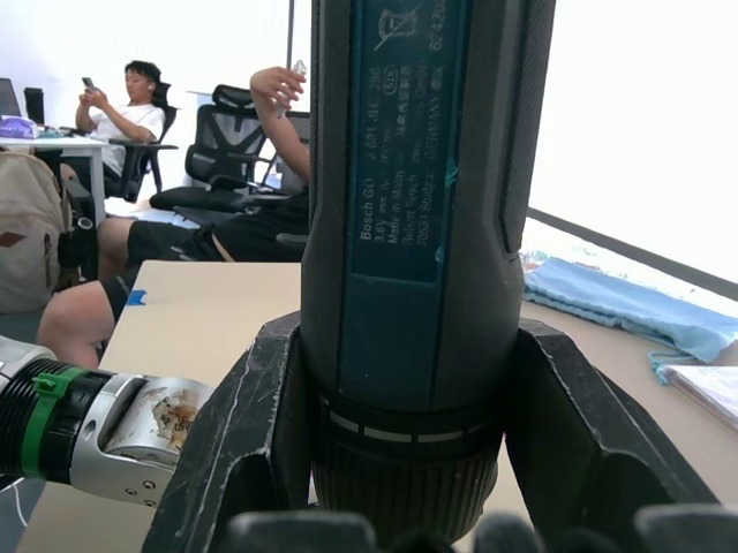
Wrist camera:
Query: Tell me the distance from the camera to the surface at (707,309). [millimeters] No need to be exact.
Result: approximately 668 millimetres
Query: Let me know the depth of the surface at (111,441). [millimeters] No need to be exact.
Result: approximately 212 millimetres
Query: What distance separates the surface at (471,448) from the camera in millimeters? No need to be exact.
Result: approximately 76 millimetres
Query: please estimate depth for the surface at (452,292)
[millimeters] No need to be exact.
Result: approximately 64 millimetres
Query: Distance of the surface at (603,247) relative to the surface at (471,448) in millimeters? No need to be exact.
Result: approximately 1000 millimetres
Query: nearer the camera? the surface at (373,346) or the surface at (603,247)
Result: the surface at (373,346)
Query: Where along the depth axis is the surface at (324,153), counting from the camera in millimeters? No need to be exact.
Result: approximately 64 millimetres
